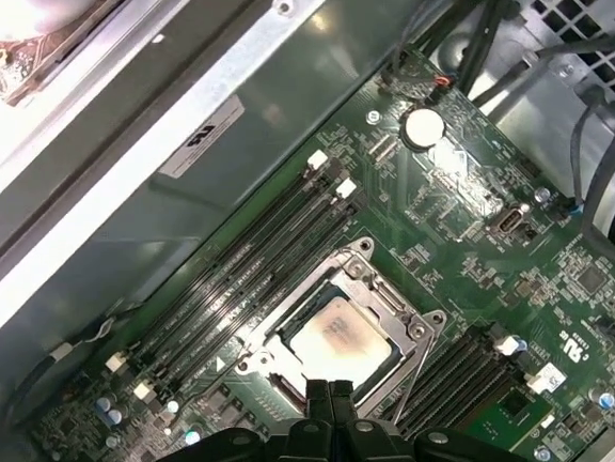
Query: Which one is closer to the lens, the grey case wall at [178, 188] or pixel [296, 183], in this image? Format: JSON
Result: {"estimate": "grey case wall at [178, 188]"}
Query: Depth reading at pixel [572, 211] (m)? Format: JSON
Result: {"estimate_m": 0.225}
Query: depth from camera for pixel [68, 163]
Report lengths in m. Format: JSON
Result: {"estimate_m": 0.083}
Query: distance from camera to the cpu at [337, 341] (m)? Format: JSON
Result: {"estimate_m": 0.223}
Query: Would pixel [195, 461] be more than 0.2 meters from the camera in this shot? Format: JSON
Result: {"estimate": false}
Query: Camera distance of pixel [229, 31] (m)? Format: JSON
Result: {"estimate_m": 0.083}
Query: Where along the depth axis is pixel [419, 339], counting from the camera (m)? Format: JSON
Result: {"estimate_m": 0.225}
